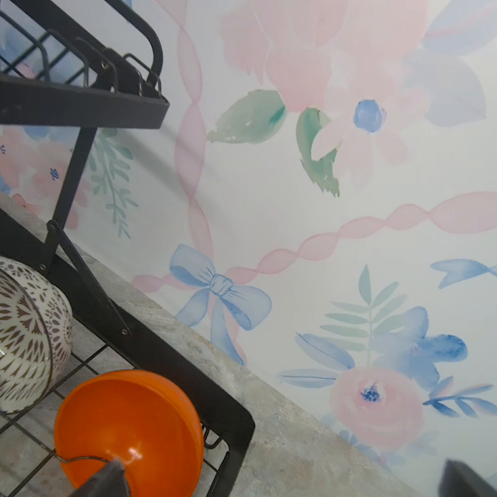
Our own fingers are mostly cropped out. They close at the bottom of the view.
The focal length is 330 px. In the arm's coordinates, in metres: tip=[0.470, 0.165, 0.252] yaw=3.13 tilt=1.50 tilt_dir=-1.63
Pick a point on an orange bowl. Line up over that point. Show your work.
Orange bowl: at (127, 417)
Going straight down, the gripper lands: below the image
Gap right in the image ≈ -0.028 m
Gap up in the image ≈ 0.118 m
Image right, in the arm's axes = (cos(yaw), sin(yaw)) = (cos(3.13), sin(3.13)) = (-1.000, 0.012)
Image up, in the arm's axes = (-sin(yaw), cos(yaw)) = (-0.012, -1.000)
Move = gap right × image right + gap up × image up = -0.028 × (-1.000, 0.012) + 0.118 × (-0.012, -1.000) = (0.027, -0.118) m
Goal = tip + move = (0.470, 0.165) + (0.027, -0.118) = (0.497, 0.047) m
Length of the move = √(0.027² + (-0.118)²) = 0.121 m
Lined up before the move (within 0.02 m)? 0.121 ≥ 0.02, so no
